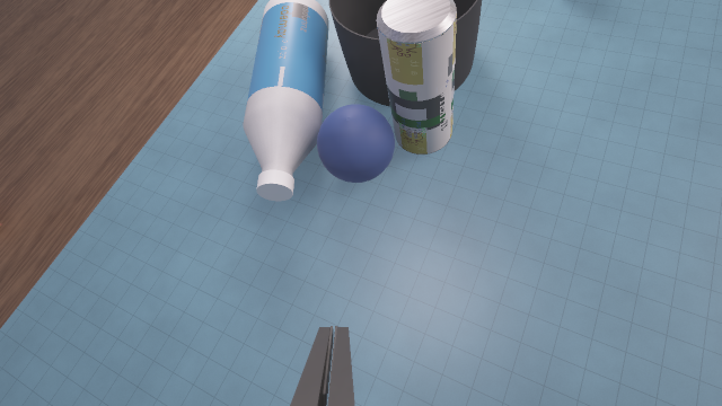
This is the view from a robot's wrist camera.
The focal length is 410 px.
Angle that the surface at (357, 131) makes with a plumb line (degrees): 68
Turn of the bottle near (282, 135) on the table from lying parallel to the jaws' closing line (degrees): 89
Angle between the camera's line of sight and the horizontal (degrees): 60
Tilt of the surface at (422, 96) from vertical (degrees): 0
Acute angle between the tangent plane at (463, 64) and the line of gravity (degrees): 4
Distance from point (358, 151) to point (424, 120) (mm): 60
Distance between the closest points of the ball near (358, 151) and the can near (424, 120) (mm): 5
